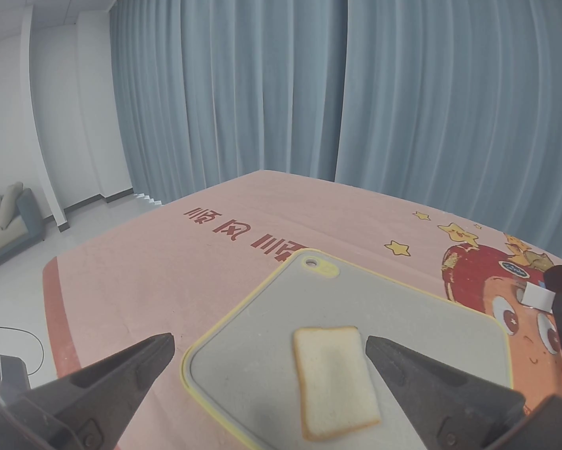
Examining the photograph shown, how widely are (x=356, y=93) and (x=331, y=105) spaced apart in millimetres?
125

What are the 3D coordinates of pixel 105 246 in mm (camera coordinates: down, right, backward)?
(30, -274, -256)

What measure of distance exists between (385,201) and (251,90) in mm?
1077

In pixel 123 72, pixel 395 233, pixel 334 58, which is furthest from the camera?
pixel 123 72

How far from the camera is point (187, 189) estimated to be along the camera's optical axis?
1.772 metres

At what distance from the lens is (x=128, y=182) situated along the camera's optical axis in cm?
264.6

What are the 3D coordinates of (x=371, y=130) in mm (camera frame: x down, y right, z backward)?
(-422, 402, -833)

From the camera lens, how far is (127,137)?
2174 millimetres

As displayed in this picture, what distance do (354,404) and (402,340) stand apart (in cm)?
6.9

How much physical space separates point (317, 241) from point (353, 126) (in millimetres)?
777

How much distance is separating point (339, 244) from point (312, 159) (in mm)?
832

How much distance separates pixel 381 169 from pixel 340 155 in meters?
0.194

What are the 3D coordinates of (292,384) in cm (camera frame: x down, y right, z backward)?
(10.7, 0.9, -11.6)

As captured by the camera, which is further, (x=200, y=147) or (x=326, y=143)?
(x=200, y=147)

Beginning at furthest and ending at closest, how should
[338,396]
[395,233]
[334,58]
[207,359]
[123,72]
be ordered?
[123,72], [334,58], [395,233], [207,359], [338,396]

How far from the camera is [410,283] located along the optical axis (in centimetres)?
20.2

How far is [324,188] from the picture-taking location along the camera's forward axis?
1.529 feet

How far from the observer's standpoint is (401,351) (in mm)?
71

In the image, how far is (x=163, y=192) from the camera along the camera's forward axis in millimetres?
2072

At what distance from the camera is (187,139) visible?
1.510m

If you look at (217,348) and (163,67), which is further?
(163,67)

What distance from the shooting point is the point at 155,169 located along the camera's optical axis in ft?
6.513
